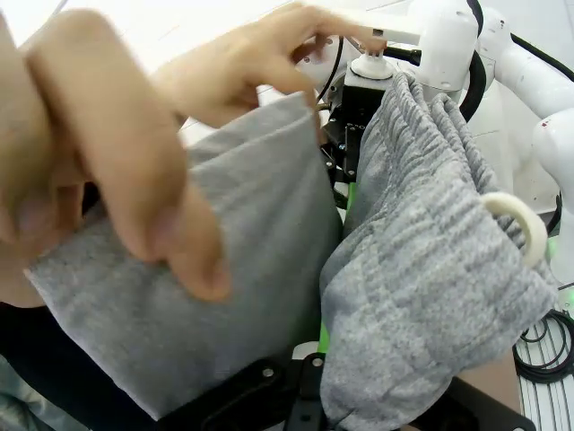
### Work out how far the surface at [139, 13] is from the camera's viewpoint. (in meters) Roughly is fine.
approx. 1.53 m

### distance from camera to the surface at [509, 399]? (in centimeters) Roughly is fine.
approx. 33 cm

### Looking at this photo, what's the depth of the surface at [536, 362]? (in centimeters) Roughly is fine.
approx. 43 cm

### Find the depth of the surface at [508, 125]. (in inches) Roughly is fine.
approx. 54 in

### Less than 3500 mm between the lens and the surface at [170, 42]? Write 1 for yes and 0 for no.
1

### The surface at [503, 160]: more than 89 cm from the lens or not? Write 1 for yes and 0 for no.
1

